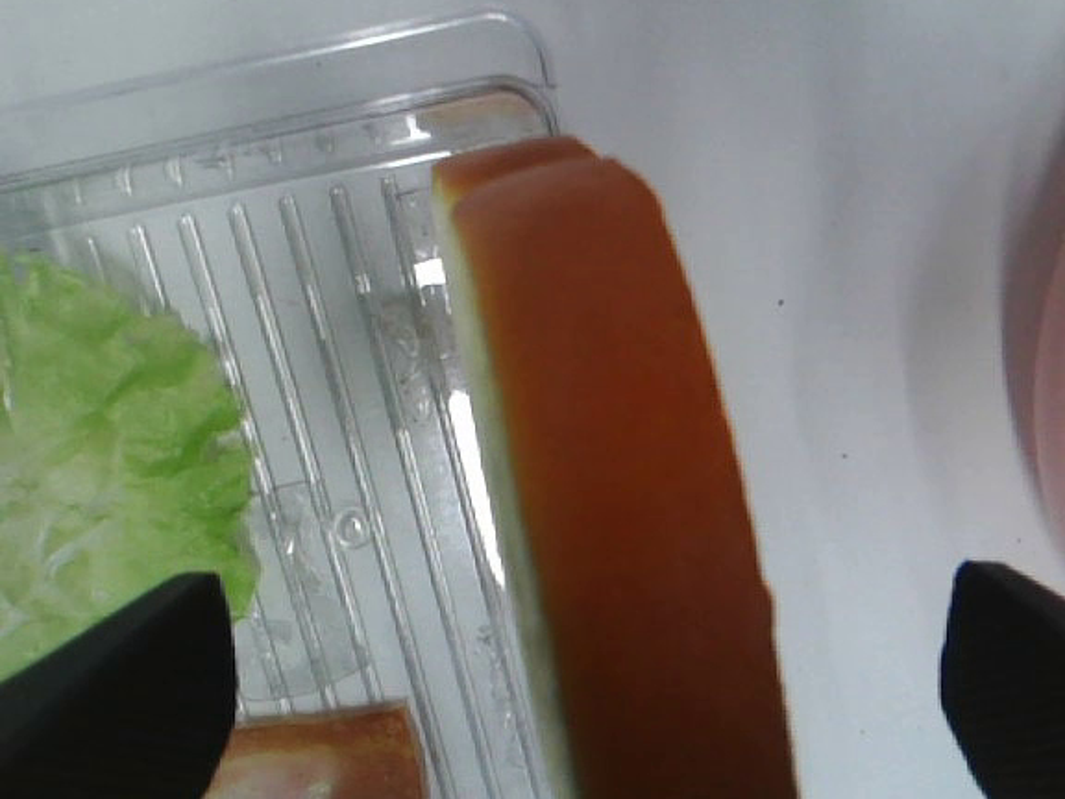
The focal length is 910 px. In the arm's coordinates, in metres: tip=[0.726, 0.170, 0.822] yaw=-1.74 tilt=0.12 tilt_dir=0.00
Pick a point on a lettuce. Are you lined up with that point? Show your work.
Lettuce: at (124, 461)
Going straight down, the gripper lands at: (588, 427)
Error right in the image ≈ -0.100 m
Error up in the image ≈ -0.006 m
Image right, in the arm's axes = (cos(yaw), sin(yaw)) = (cos(-1.74), sin(-1.74)) = (-0.168, -0.986)
Image up, in the arm's axes = (-sin(yaw), cos(yaw)) = (0.986, -0.168)
Move = error right · image right + error up · image up = -0.100 · (-0.168, -0.986) + (-0.006) · (0.986, -0.168) = (0.011, 0.100) m
Target = tip + move = (0.726, 0.170) + (0.011, 0.100) = (0.737, 0.270) m
Distance to move = √(0.011² + 0.100²) = 0.101 m
Lined up (within 0.02 m)? 0.101 ≥ 0.02, so no
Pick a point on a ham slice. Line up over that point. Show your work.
Ham slice: at (315, 794)
Going straight down, the gripper lands at: (588, 427)
Error right in the image ≈ -0.065 m
Error up in the image ≈ -0.093 m
Image right, in the arm's axes = (cos(yaw), sin(yaw)) = (cos(-1.74), sin(-1.74)) = (-0.168, -0.986)
Image up, in the arm's axes = (-sin(yaw), cos(yaw)) = (0.986, -0.168)
Move = error right · image right + error up · image up = -0.065 · (-0.168, -0.986) + (-0.093) · (0.986, -0.168) = (-0.081, 0.080) m
Target = tip + move = (0.726, 0.170) + (-0.081, 0.080) = (0.645, 0.250) m
Distance to move = √((-0.081)² + 0.080²) = 0.114 m
Already lined up (within 0.02 m)? 0.114 ≥ 0.02, so no
